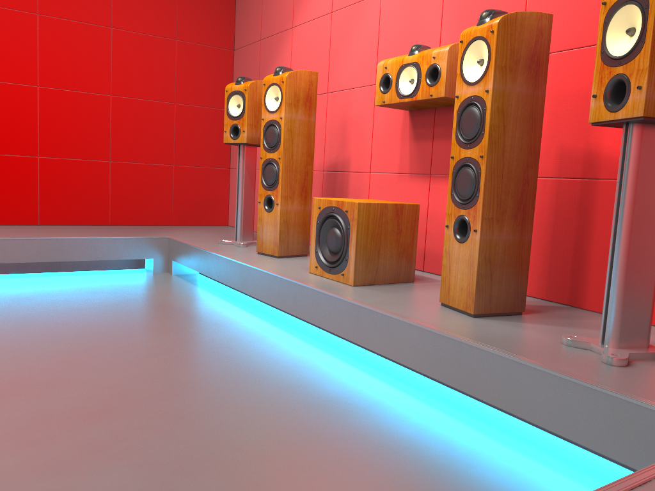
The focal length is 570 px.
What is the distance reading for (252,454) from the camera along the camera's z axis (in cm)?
142

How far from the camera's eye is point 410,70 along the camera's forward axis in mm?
2663

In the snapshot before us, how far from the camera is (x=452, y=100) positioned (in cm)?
255

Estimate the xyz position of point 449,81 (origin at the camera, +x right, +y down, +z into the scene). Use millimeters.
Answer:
(532, -716, 2475)

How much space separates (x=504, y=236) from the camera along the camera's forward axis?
6.42ft

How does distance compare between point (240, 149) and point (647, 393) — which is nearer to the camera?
point (647, 393)

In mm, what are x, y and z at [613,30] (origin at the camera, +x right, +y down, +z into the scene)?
(774, -583, 1537)

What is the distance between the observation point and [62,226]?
4.19m

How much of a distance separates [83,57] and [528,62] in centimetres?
347

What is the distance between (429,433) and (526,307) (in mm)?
793

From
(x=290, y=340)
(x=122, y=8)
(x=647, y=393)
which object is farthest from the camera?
(x=122, y=8)

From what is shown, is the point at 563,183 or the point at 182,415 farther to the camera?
the point at 563,183

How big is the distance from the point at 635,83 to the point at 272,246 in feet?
6.83

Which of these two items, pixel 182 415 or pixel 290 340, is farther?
pixel 290 340

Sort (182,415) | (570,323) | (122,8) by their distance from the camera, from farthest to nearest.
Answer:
1. (122,8)
2. (570,323)
3. (182,415)

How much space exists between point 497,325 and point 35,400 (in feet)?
4.75

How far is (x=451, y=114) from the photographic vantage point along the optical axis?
275 centimetres

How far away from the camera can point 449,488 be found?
1.31 meters

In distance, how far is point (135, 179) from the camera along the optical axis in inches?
178

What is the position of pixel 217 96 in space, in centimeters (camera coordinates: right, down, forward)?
(-93, -126, 480)

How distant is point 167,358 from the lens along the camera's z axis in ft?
6.93

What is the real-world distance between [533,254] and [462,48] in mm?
907

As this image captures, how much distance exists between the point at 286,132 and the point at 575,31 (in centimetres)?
148
